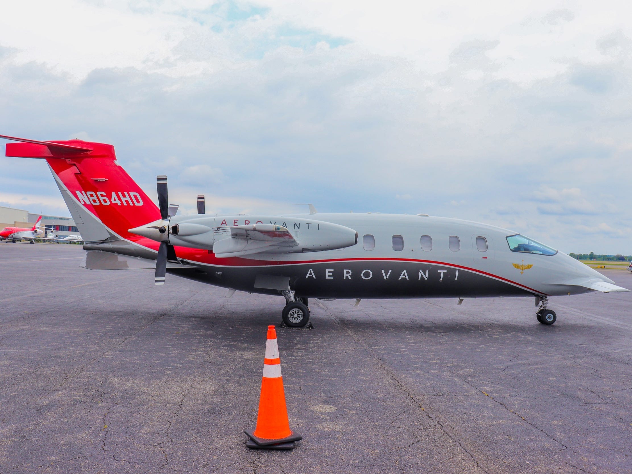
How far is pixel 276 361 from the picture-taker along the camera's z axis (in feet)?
15.7

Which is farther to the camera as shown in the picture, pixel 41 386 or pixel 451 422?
pixel 41 386

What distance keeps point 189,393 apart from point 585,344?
30.6ft

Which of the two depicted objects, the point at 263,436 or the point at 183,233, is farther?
the point at 183,233

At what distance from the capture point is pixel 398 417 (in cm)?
552

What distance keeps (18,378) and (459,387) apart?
22.4 ft

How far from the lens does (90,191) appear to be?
12.8 meters

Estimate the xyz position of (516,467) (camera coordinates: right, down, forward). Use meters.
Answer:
(1.97, 2.27, 4.30)

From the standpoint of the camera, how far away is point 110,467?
13.5 feet

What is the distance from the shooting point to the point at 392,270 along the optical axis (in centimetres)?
1248

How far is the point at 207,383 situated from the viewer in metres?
6.75

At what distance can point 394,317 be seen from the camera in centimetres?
1424

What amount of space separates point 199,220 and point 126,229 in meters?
2.77

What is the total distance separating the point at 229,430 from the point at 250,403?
918 mm

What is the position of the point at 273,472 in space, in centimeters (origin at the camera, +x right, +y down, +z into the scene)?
(-40, 221, 411)

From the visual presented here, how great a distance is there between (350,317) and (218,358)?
253 inches

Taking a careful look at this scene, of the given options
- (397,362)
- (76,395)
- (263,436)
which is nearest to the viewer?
(263,436)

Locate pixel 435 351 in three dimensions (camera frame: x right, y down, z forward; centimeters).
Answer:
(257, 246, 940)

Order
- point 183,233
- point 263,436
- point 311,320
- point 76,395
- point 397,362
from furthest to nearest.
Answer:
point 311,320
point 183,233
point 397,362
point 76,395
point 263,436

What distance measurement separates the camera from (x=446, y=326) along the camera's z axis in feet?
42.0

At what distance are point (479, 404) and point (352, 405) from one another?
1.78 m

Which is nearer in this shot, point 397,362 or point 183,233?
point 397,362

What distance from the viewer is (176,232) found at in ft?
36.1
